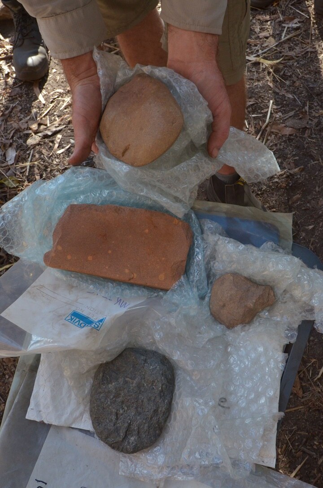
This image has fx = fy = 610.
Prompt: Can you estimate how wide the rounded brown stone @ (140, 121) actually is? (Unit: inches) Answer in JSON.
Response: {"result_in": 5.3}

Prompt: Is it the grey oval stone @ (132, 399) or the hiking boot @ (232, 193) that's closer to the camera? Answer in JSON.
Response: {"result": "grey oval stone"}

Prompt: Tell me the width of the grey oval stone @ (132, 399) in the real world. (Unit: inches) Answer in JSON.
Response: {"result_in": 5.0}

